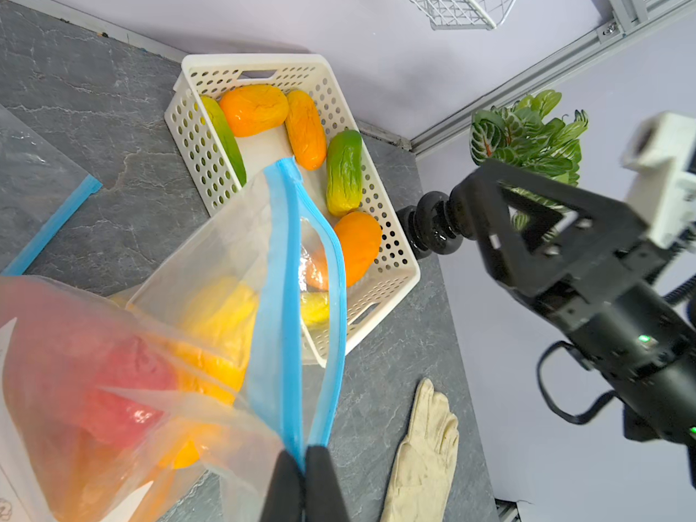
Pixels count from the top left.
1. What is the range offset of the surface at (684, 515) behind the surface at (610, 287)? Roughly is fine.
416 millimeters
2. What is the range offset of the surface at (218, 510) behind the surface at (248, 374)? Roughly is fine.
249 millimeters
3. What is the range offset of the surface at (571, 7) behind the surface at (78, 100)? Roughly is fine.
279 millimeters
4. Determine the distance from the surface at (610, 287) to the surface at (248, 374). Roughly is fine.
206 millimeters
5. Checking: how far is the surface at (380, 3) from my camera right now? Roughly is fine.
508 millimeters
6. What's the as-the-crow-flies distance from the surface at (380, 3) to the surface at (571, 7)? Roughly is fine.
319 millimeters
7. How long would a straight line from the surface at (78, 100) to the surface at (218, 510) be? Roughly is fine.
414 millimeters
